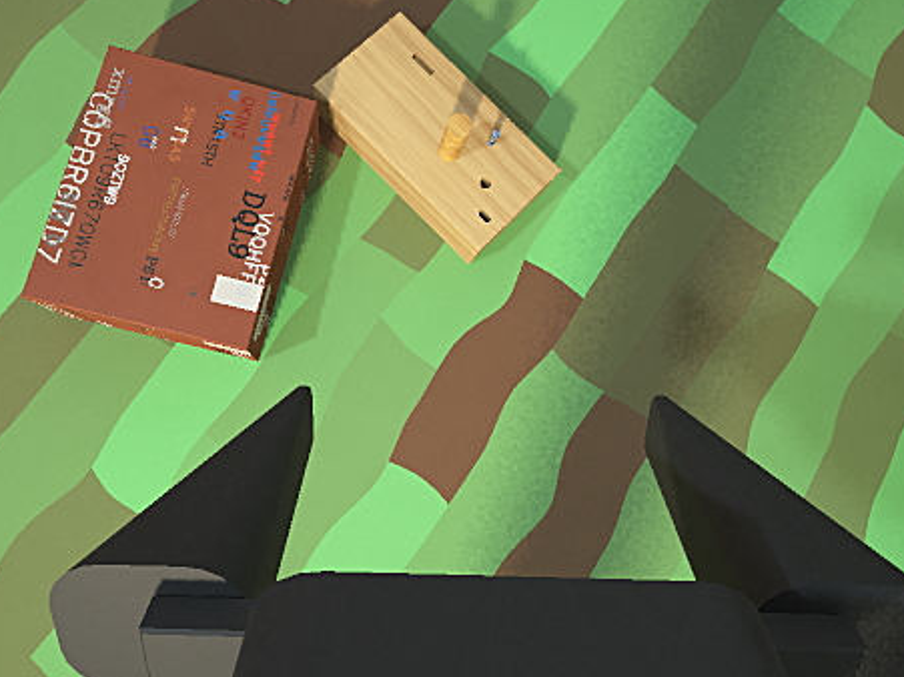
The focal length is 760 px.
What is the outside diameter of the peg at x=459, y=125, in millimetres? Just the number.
14

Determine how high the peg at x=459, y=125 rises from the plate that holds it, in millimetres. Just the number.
41

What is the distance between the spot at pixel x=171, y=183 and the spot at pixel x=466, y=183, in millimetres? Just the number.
173

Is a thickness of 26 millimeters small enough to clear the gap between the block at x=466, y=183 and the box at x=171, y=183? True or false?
False

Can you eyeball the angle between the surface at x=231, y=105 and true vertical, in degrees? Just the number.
90

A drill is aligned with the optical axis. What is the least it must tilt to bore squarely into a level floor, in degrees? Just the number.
11

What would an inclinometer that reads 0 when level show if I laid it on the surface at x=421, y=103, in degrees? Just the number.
0

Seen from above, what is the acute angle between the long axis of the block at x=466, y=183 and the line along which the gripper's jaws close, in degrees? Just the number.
43

